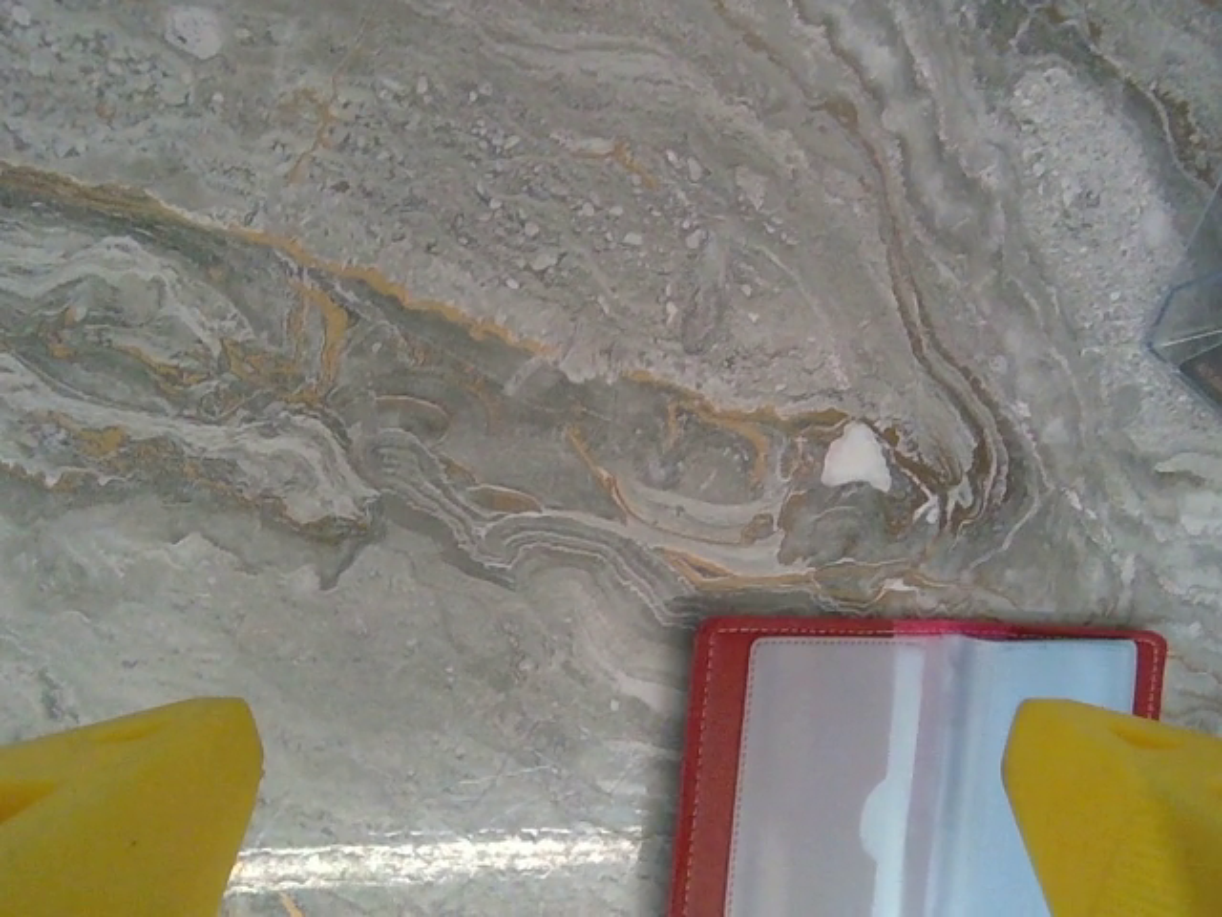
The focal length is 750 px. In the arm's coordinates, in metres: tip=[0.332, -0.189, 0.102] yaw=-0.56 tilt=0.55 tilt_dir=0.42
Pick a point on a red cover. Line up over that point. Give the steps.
Red cover: at (722, 640)
Where the gripper would land: (513, 611)
Gap right in the picture ≈ 0.048 m
Gap up in the picture ≈ -0.009 m
Picture right, in the arm's axes = (cos(yaw), sin(yaw)) = (cos(-0.56), sin(-0.56)) = (0.847, -0.531)
Picture up, in the arm's axes = (-sin(yaw), cos(yaw)) = (0.531, 0.847)
Move = gap right · picture right + gap up · picture up = 0.048 · (0.847, -0.531) + (-0.009) · (0.531, 0.847) = (0.036, -0.033) m
Target = tip + move = (0.332, -0.189) + (0.036, -0.033) = (0.368, -0.222) m
Distance to move = √(0.036² + (-0.033)²) = 0.049 m
Lined up to begin with (within 0.02 m)? 0.049 ≥ 0.02, so no
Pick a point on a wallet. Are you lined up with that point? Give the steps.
Wallet: at (842, 793)
Where the gripper would land: (513, 611)
Gap right in the picture ≈ 0.084 m
Gap up in the picture ≈ -0.051 m
Picture right, in the arm's axes = (cos(yaw), sin(yaw)) = (cos(-0.56), sin(-0.56)) = (0.847, -0.531)
Picture up, in the arm's axes = (-sin(yaw), cos(yaw)) = (0.531, 0.847)
Move = gap right · picture right + gap up · picture up = 0.084 · (0.847, -0.531) + (-0.051) · (0.531, 0.847) = (0.044, -0.088) m
Target = tip + move = (0.332, -0.189) + (0.044, -0.088) = (0.376, -0.277) m
Distance to move = √(0.044² + (-0.088)²) = 0.098 m
Lined up (within 0.02 m)? 0.098 ≥ 0.02, so no
